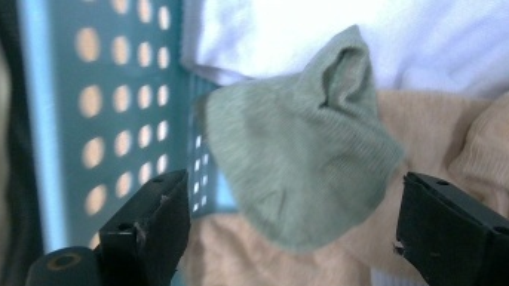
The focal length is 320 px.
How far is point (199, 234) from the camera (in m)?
0.163
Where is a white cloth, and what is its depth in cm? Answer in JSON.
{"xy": [456, 46], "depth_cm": 12.8}
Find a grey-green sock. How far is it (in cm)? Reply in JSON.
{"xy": [304, 150], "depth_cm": 12.6}
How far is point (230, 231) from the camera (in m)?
0.165
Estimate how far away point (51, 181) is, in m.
0.083
